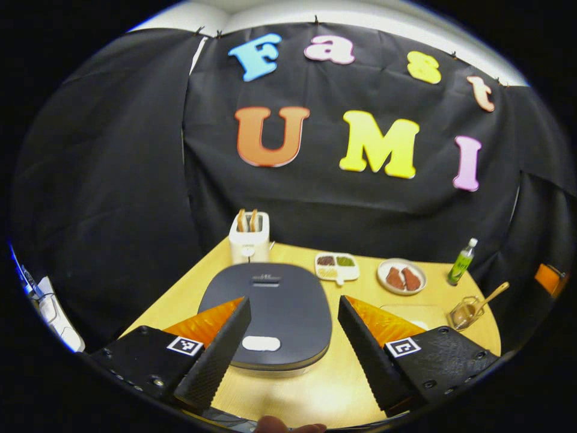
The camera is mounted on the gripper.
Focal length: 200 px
Query: Depth reading at the spot at pixel (314, 92), in mm? A rough figure will do.
Result: Its depth is about 608 mm.
Query: Depth reading at the spot at pixel (175, 252), in mm? A rough figure will do.
Result: Its depth is about 834 mm.
Query: Depth reading at the spot at pixel (267, 91), in mm? A rough figure will do.
Result: Its depth is about 639 mm.
Query: Depth reading at the spot at pixel (270, 175), in mm? A rough figure will do.
Result: Its depth is about 773 mm.
Query: Depth reading at the spot at pixel (313, 290), in mm? A rough figure will do.
Result: Its depth is about 292 mm.
Query: Depth reading at the spot at pixel (345, 273), in mm? A rough figure will do.
Result: Its depth is about 574 mm.
Query: How far is the spot at pixel (249, 186) from me, looking through this camera, in mm? A rough figure will do.
Result: I'd say 798 mm.
